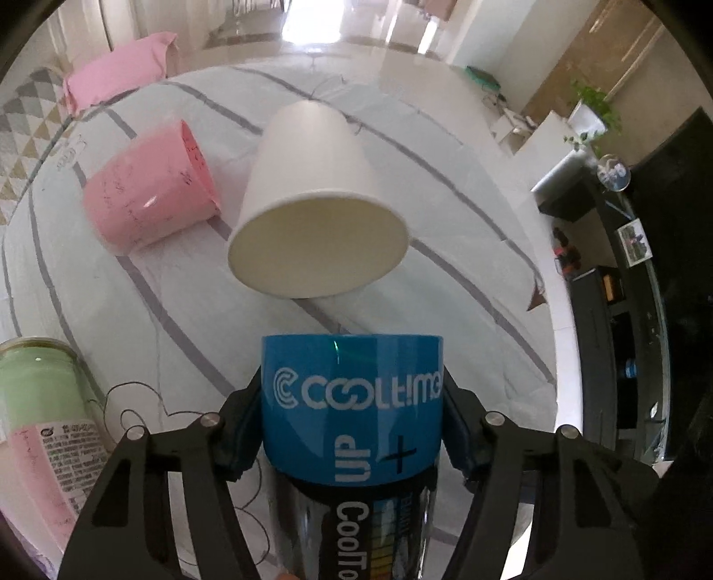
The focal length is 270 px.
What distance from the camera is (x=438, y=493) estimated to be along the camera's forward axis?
11.4cm

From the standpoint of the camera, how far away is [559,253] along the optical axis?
114.9 cm

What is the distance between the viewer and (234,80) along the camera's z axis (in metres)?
0.183

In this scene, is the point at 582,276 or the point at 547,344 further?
the point at 582,276

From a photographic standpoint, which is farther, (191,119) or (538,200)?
(538,200)

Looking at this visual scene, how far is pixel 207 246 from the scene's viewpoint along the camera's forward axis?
0.136 meters

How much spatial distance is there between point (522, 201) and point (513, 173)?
8.33 inches

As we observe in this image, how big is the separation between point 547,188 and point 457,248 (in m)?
1.596

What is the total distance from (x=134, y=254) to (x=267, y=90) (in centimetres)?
17.2

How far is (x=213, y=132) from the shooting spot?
161mm

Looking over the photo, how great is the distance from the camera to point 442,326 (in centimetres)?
14.3

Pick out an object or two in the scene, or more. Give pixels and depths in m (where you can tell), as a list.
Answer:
- blue-and-black CoolTime cup (352,428): 0.065 m
- green glass jar (36,402)
- pink cup (152,201): 0.095 m
- white paper cup (317,214)

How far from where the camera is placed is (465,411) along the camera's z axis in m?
0.079

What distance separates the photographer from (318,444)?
6.6cm

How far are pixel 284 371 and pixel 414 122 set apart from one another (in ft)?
0.712

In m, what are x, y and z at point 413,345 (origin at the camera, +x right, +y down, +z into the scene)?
(0.018, 0.014, 0.075)

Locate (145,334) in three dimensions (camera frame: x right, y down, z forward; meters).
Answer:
(-0.111, 0.022, 0.116)

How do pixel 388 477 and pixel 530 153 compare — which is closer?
pixel 388 477
